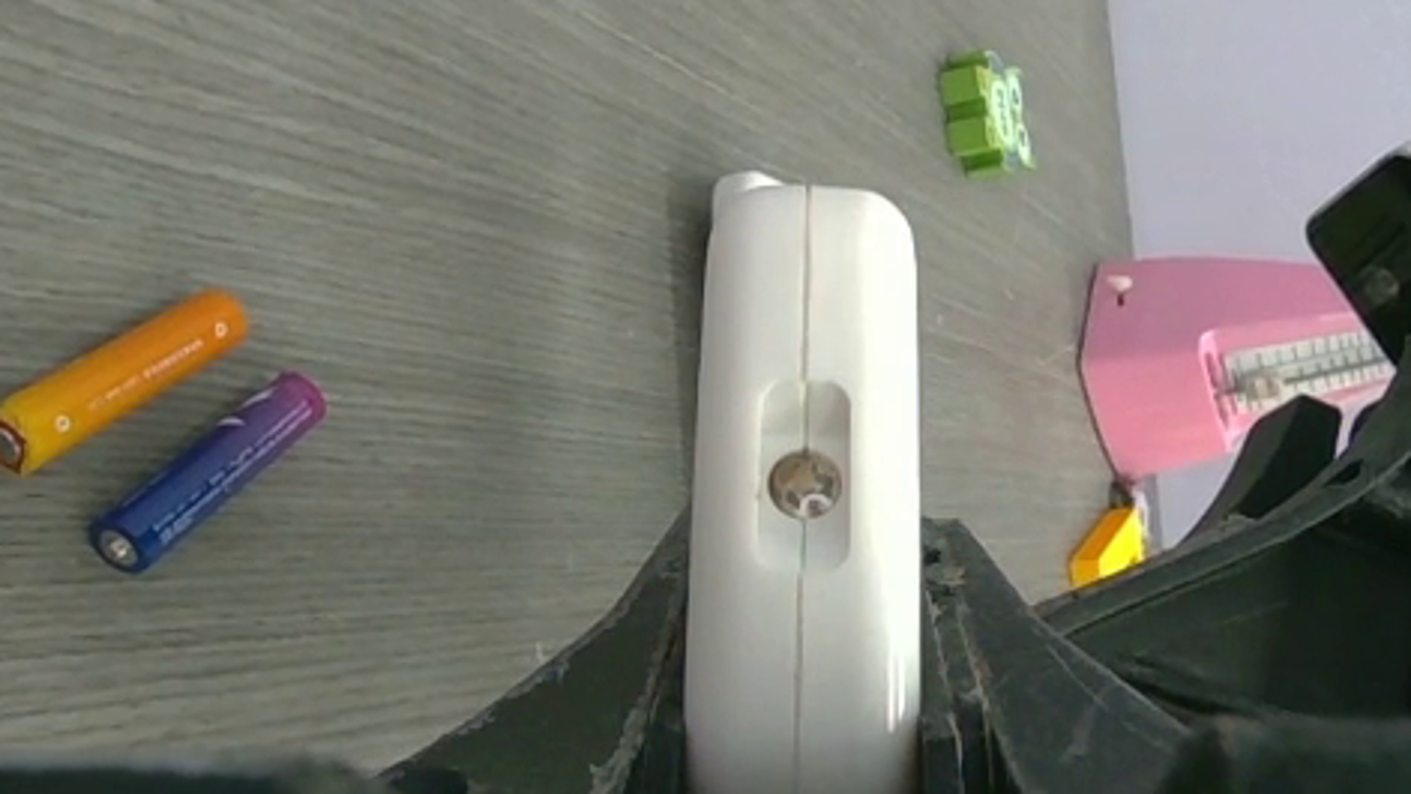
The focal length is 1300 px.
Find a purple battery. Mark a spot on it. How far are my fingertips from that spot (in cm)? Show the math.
Where the fingertips would meet: pixel (826, 535), depth ≈ 14.9 cm
Purple battery: pixel (136, 534), depth ≈ 18.9 cm
Forward = object depth - fingertip depth = 18.9 - 14.9 = 4.0 cm
Right of the fingertips ≈ -10.2 cm
Down from the fingertips ≈ 0.5 cm
Distance = √(forward² + right² + down²) = √(4.0² + (-10.2)² + 0.5²) = 11.0 cm
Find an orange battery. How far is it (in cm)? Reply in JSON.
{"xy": [100, 388], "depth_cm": 18.7}
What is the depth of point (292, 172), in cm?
23.5
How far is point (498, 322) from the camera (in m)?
0.282
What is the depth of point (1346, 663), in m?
0.193
